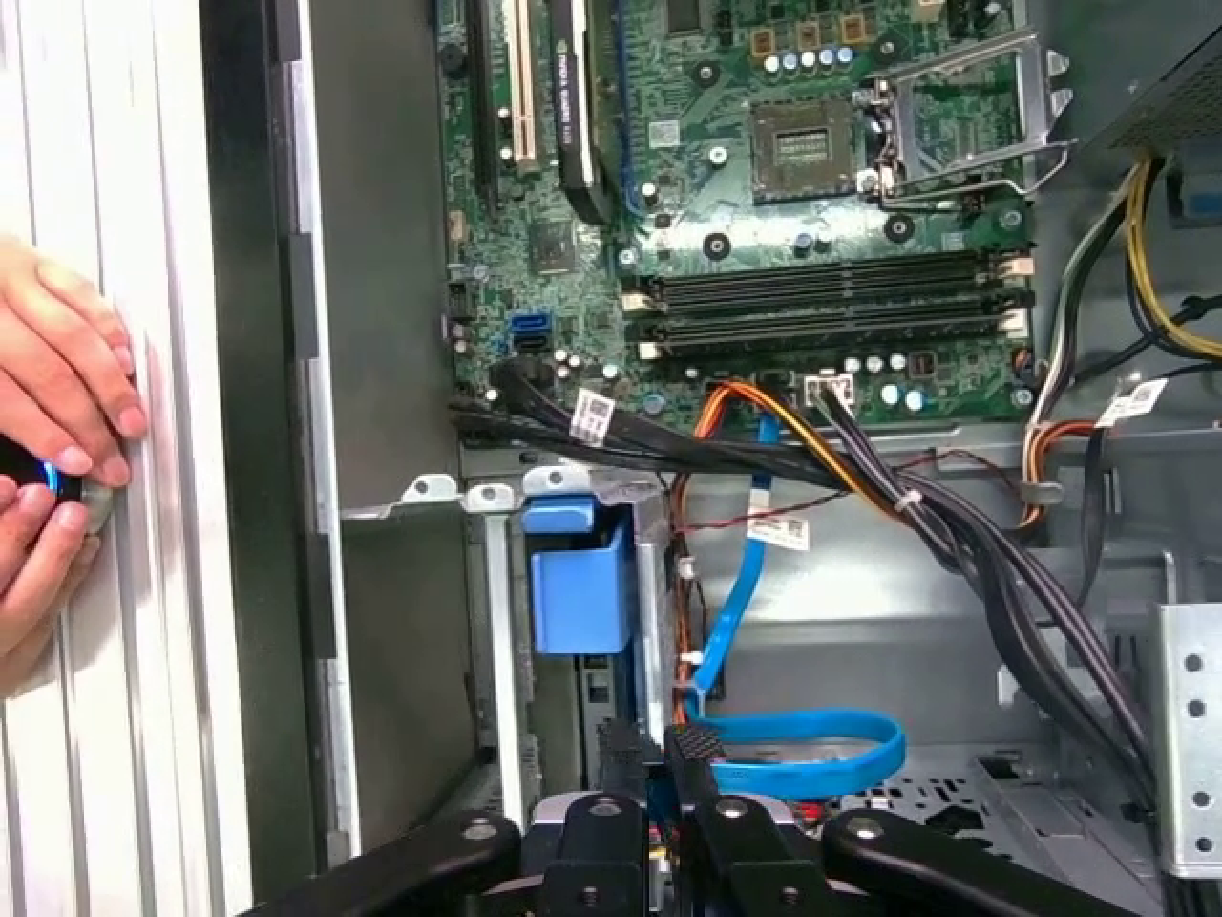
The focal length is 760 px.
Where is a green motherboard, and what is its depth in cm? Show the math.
Position in the image: (732, 247)
Endpoints: (447, 213), (1028, 213)
Size in the image = 1028 - 447 = 581 px
Actual size ~ 24.4 cm
Distance from the camera = focal length * actual size / size in the image = 760 * 24.4 / 581 = 31.9 cm
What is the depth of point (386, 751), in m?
0.247
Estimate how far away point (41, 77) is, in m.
0.401
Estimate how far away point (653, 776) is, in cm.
14.6
